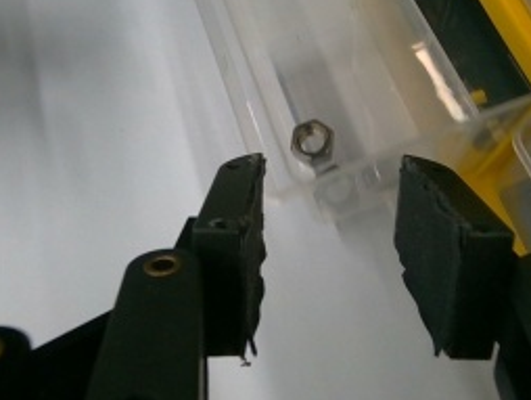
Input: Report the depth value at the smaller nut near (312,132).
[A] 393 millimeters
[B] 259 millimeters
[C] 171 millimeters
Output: [B] 259 millimeters
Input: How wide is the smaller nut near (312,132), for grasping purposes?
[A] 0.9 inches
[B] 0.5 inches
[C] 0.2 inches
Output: [A] 0.9 inches
